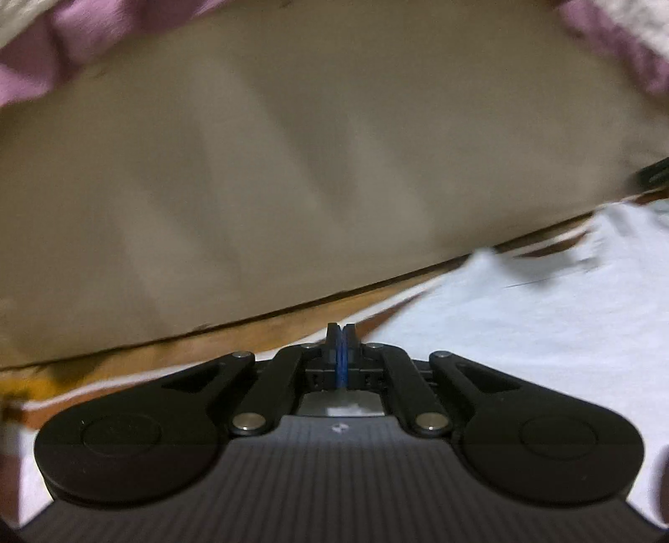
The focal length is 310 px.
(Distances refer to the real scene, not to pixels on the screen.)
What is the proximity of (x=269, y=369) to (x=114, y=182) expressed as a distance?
127 millimetres

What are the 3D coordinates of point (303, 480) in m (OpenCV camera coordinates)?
(-0.006, 0.038, 0.045)

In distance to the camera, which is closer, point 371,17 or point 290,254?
point 371,17

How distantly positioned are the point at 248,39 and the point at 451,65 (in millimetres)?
104

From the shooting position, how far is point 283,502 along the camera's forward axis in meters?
0.039

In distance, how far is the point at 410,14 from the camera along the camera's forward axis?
117 millimetres

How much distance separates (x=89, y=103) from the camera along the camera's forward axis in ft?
0.332

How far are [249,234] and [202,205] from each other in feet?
0.103

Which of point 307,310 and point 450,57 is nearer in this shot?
point 450,57

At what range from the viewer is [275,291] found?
195mm

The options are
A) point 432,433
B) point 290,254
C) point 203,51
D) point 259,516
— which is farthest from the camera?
point 290,254

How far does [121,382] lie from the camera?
6.28 inches

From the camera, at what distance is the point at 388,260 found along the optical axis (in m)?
0.202

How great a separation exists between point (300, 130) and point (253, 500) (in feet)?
0.480

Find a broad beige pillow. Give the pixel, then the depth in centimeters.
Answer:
(292, 166), 15.3 centimeters

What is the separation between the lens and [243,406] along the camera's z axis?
0.218 ft

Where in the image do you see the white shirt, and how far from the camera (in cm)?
(522, 326), 13.9 cm

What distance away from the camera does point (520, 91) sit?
0.151 m

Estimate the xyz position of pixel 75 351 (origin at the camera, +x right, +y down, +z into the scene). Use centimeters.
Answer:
(-21.3, 7.3, 18.0)
